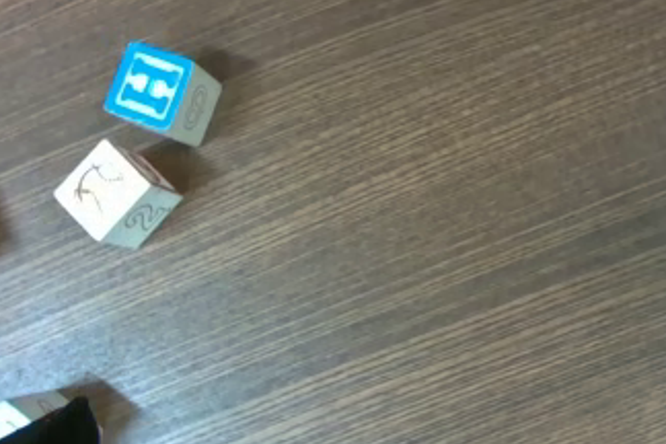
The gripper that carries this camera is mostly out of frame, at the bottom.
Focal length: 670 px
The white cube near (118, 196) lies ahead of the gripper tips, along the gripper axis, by 16 centimetres.
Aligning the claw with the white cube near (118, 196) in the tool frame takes 12 centimetres to the left and 4 centimetres down.
